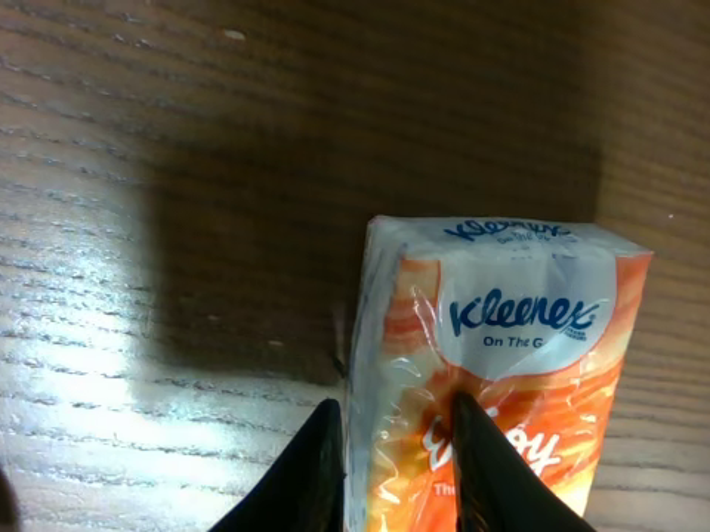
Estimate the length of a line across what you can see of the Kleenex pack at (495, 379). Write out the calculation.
Actual span ~ 5.4 cm
Edges: (351, 368), (616, 389)
Span in the image = sqrt((616 - 351)**2 + (389 - 368)**2) = 266 px
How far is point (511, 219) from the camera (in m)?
0.103
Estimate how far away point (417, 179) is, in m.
0.097
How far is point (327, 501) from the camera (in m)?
0.077
